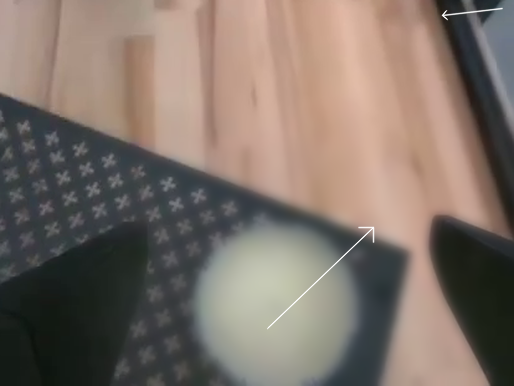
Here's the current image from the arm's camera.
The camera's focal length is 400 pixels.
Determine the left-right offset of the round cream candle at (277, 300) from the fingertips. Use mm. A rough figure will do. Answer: It comes to 2 millimeters to the left.
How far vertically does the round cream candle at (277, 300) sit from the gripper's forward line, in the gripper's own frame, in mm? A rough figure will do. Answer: Moving 42 millimeters down aligns it.
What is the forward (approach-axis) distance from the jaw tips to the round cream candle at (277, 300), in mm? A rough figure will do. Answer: Roughly 24 millimeters ahead of the tips.
